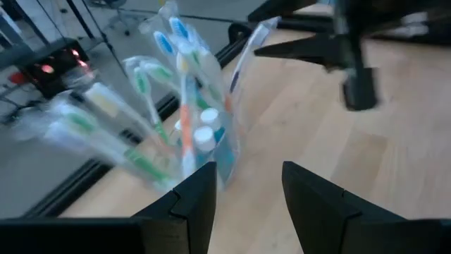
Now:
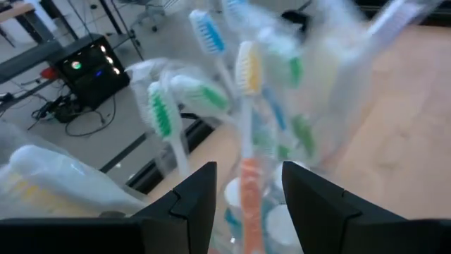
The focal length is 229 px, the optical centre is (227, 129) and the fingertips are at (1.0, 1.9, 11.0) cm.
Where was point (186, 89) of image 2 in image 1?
[151, 69]
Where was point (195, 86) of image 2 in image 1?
[155, 67]
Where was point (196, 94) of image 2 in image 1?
[156, 71]
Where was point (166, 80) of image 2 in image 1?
[142, 65]
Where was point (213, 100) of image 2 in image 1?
[164, 74]
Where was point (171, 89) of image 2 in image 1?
[144, 69]
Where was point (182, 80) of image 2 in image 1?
[149, 64]
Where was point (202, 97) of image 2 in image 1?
[159, 72]
